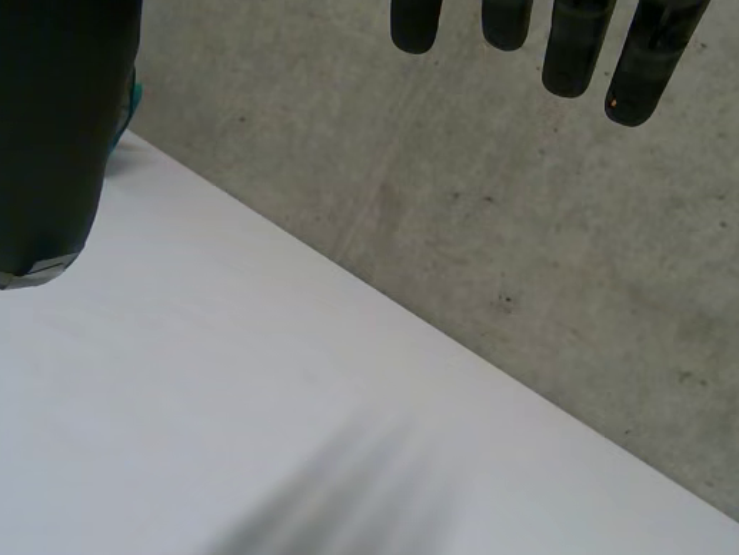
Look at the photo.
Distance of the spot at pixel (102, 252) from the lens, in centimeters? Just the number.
48.9
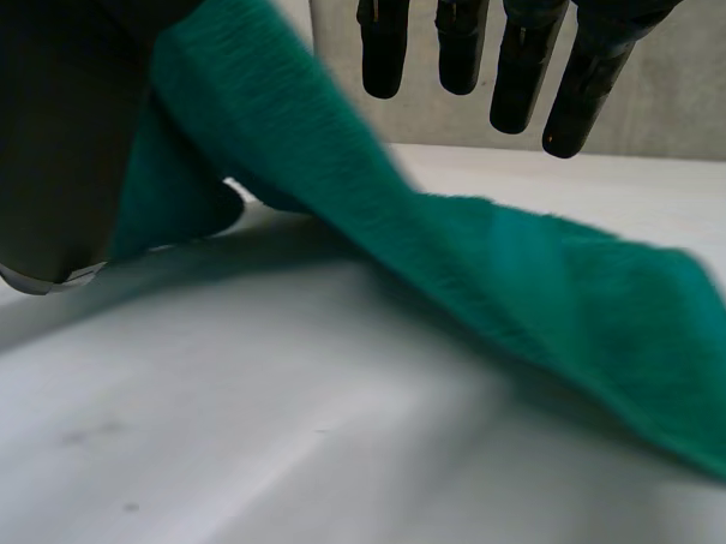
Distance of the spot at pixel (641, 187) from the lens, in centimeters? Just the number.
47.7
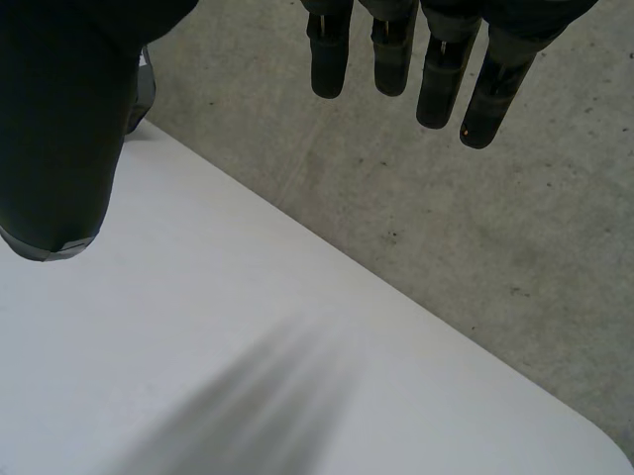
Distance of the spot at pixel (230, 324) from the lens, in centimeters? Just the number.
36.4
